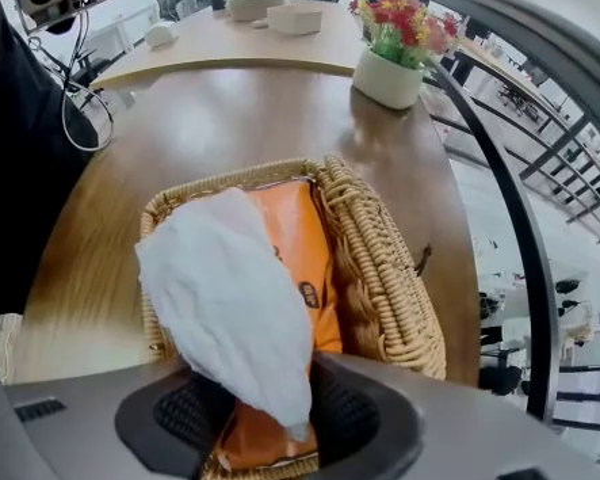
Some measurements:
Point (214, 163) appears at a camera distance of 25.4 cm.
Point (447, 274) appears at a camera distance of 22.0 cm.
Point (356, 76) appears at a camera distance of 34.8 cm.
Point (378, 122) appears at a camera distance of 32.5 cm.
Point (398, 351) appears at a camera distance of 9.4 cm.
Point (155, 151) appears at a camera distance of 25.8 cm.
